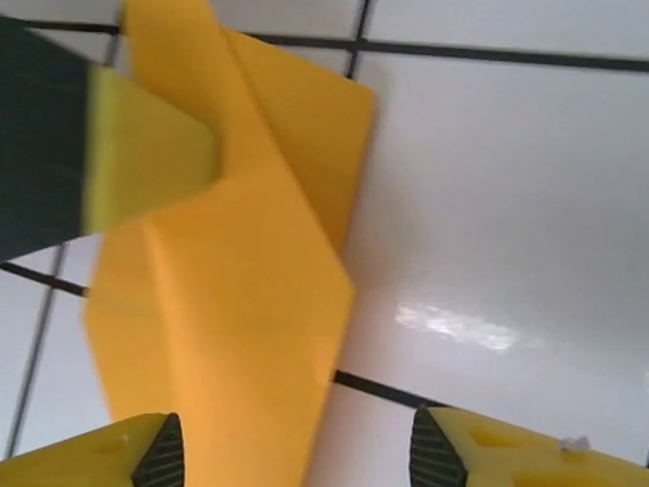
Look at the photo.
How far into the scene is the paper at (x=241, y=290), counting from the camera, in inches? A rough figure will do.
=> roughly 6 in
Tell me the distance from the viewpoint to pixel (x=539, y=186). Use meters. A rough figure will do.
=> roughly 0.17 m
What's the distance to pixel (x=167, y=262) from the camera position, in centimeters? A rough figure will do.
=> roughly 16 cm
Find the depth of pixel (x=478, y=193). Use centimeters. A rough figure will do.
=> roughly 17 cm
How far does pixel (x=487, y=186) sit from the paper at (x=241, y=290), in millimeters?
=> roughly 74 mm
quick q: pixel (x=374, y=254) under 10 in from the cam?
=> yes
